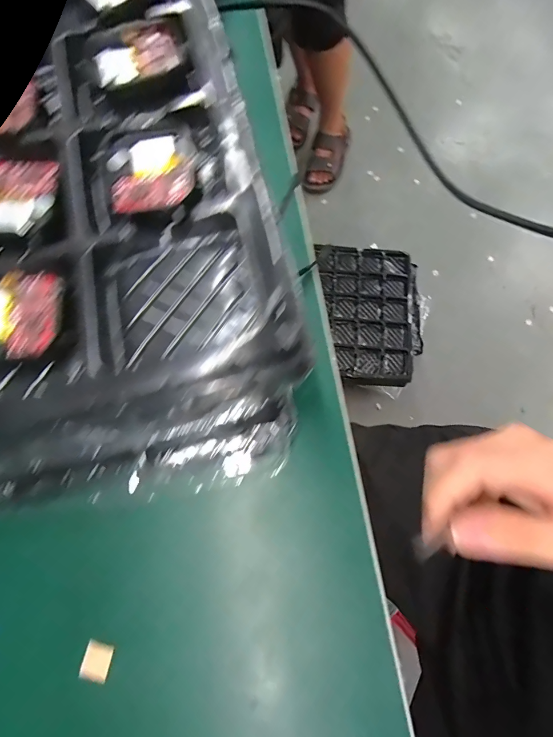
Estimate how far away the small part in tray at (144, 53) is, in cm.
17.3
